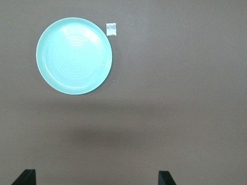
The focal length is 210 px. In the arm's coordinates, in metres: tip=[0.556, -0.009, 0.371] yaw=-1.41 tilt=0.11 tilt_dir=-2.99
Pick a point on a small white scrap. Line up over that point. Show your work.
Small white scrap: pixel (111, 29)
Spot straight below the gripper: (107, 92)
Error right in the picture ~ 0.014 m
Error up in the picture ~ 0.158 m
Picture right, in the arm's axes = (cos(yaw), sin(yaw)) = (cos(-1.41), sin(-1.41)) = (0.160, -0.987)
Picture up, in the arm's axes = (-sin(yaw), cos(yaw)) = (0.987, 0.160)
Move = error right * picture right + error up * picture up = 0.014 * (0.160, -0.987) + 0.158 * (0.987, 0.160) = (0.158, 0.011) m
Goal = tip + move = (0.556, -0.009) + (0.158, 0.011) = (0.714, 0.002) m
Distance to move = sqrt(0.158**2 + 0.011**2) = 0.158 m
Lined up already (within 0.02 m)? 0.158 >= 0.02, so no
